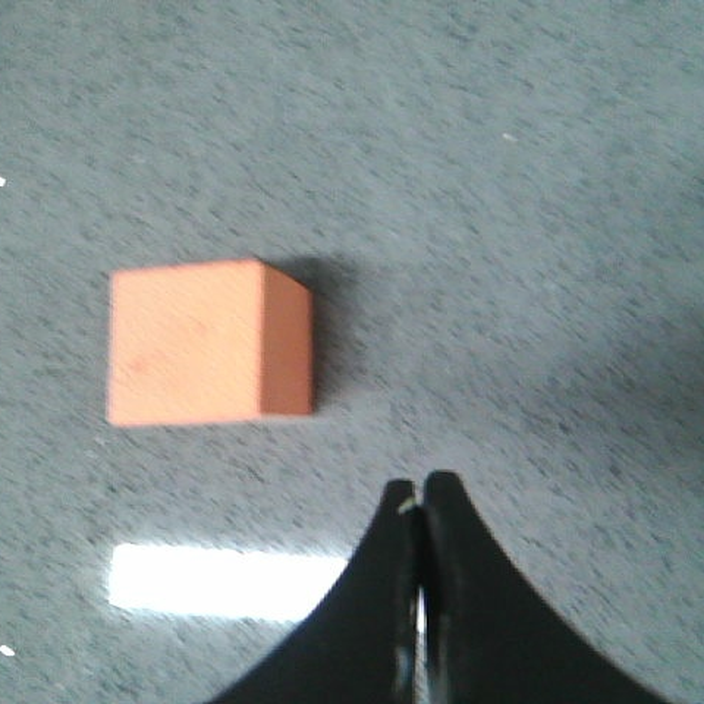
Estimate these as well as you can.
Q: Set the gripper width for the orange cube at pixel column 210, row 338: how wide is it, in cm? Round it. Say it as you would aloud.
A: Eight centimetres.
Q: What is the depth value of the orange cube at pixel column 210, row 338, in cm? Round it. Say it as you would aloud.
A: Twenty-seven centimetres.
